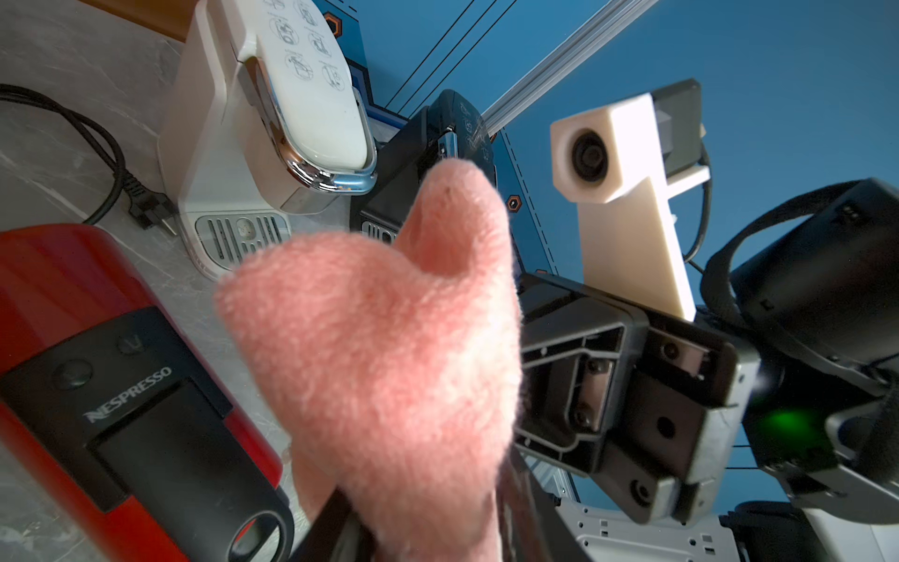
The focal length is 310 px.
How far forward along the approach axis does the white coffee machine near column 267, row 143 sit relative to the gripper's fingertips? I need it in cm. Answer in JSON. Answer: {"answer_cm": 20.6}
How far forward along the approach axis does the red machine near column 132, row 436 sit relative to the gripper's fingertips? I need it in cm. Answer in JSON. Answer: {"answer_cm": 3.6}
On which side, left or right, of the fingers is the white coffee machine near column 267, row 143? Answer in JSON. Answer: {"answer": "left"}
How far should the hand move laterally to line up with the red machine near column 132, row 436? I need it in cm. Answer in JSON. Count right as positive. Answer: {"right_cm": -14.2}
